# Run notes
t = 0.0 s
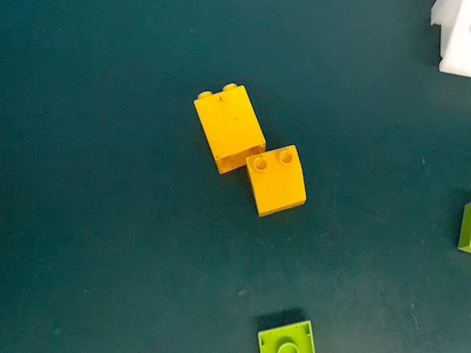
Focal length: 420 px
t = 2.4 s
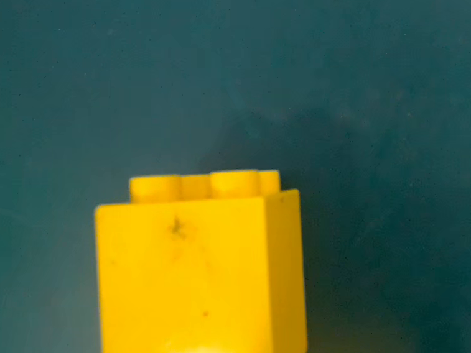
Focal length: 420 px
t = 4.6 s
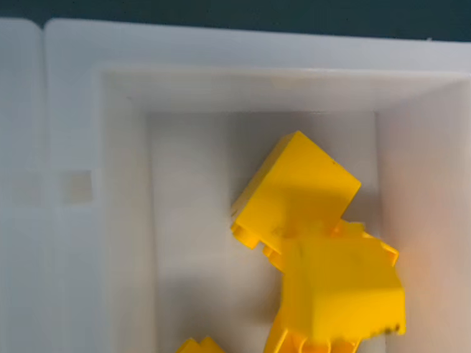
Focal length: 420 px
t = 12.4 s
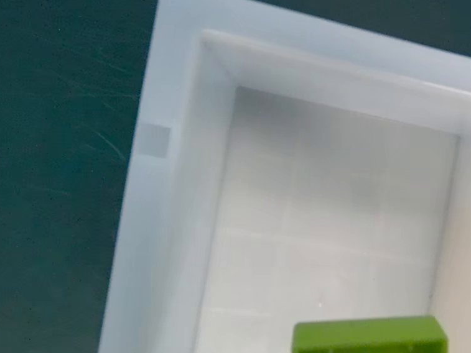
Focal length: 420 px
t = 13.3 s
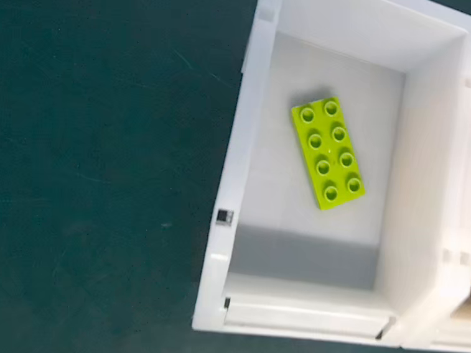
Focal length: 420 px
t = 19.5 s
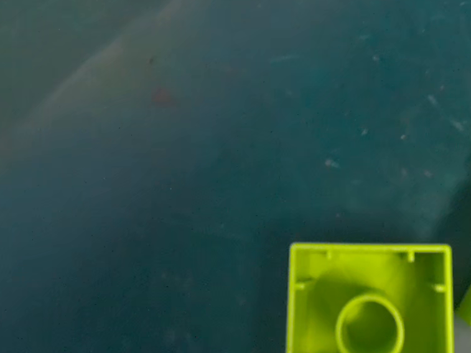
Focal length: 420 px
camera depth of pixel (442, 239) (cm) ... 9
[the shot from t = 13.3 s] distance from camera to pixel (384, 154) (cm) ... 27
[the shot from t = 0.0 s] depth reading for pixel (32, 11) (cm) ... 32
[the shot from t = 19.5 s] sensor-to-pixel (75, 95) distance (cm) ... 13
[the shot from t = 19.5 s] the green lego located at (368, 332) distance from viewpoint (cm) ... 8
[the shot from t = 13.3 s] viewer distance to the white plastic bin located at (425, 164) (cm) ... 22
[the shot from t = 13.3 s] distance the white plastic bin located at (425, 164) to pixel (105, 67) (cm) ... 19
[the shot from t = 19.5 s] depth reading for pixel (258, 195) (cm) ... 11
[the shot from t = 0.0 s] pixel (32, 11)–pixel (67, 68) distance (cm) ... 5
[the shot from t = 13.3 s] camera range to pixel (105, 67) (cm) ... 27
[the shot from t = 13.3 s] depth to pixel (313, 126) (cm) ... 26
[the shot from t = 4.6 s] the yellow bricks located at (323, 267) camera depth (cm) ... 14
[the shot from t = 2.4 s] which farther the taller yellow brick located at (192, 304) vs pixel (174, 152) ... pixel (174, 152)
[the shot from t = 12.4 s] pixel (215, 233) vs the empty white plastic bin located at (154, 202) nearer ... empty white plastic bin located at (154, 202)
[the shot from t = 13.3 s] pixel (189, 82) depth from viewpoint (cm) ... 27
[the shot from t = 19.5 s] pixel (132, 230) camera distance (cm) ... 12
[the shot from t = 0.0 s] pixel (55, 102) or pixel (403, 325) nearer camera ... pixel (403, 325)
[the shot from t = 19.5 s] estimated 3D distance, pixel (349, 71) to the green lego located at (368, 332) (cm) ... 6
